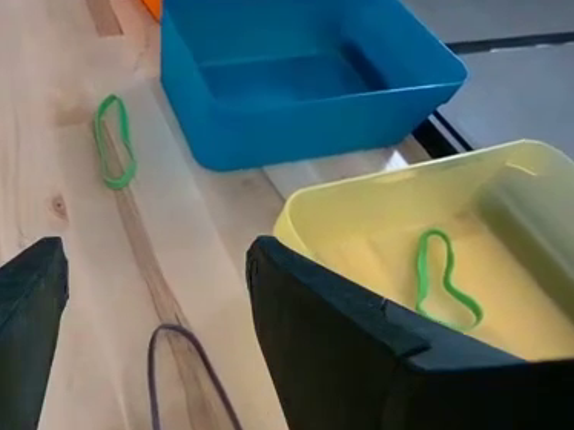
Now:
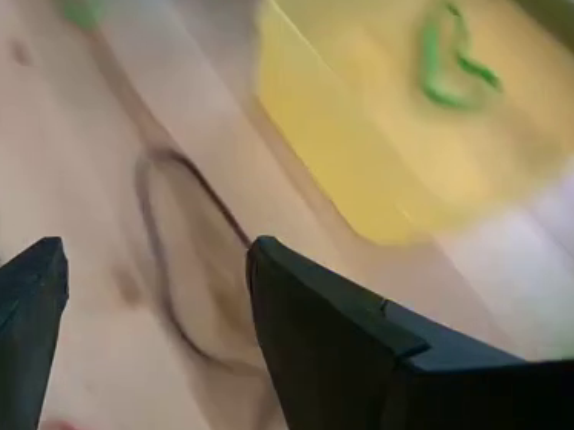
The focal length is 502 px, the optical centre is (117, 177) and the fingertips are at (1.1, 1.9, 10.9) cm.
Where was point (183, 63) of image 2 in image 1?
[201, 243]
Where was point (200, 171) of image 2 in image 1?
[203, 348]
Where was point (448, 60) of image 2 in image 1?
[438, 285]
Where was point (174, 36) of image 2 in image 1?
[196, 215]
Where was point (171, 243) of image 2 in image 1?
[166, 413]
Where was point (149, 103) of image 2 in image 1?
[166, 274]
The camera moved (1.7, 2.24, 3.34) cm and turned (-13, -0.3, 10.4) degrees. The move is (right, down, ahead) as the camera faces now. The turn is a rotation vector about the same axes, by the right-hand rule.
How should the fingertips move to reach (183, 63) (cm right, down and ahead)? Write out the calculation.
Same point in image 1: (201, 243)
Lens distortion: small
Corrected for the turn = (201, 243) rotated by (13, 0.3, -10.4) degrees = (204, 113)
Parallax in y = 113 - 63 = 50 px
Pixels from centre = 113 - 177 = -64 px
Depth = (focal length · move down - pixels from centre · move ahead) / parallax = (502 · 2.24 - (-64) · 3.34) / 50 = (1124.48 - (-213.76)) / 50 = 1338.24 / 50 = 26.8 cm
Right of the camera = (x - centre x) · depth / focal length = (183 - 117) · 26.8 / 502 = 3.5 cm
Down from the camera = (y - centre y) · depth / focal length = (63 - 177) · 26.8 / 502 = -6.1 cm
Offset = (right, down, depth) - fingertips = (3.5, -6.1, 26.8) - (1.1, 1.9, 10.9) = (2.4, -8.0, 15.9) cm
Would the fingertips close on that exact spot? no
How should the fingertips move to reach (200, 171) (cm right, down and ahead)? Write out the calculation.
Same point in image 1: (203, 348)
Lens distortion: small
Corrected for the turn = (203, 348) rotated by (13, 0.3, -10.4) degrees = (220, 211)
Parallax in y = 211 - 171 = 40 px
Pixels from centre = 211 - 177 = 34 px
Depth = (focal length · move down - pixels from centre · move ahead) / parallax = (502 · 2.24 - 34 · 3.34) / 40 = (1124.48 - 113.56) / 40 = 1010.92 / 40 = 25.3 cm
Right of the camera = (x - centre x) · depth / focal length = (200 - 117) · 25.3 / 502 = 4.2 cm
Down from the camera = (y - centre y) · depth / focal length = (171 - 177) · 25.3 / 502 = -0.3 cm
Offset = (right, down, depth) - fingertips = (4.2, -0.3, 25.3) - (1.1, 1.9, 10.9) = (3.1, -2.2, 14.4) cm
Would the fingertips close on that exact spot? no
